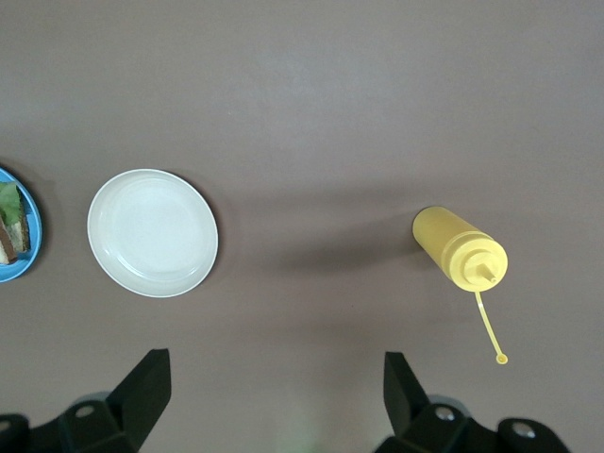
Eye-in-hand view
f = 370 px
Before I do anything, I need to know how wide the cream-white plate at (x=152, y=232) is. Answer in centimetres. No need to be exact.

20 cm.

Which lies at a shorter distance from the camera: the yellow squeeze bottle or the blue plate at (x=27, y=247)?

The yellow squeeze bottle.

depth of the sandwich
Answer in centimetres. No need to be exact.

55 cm.

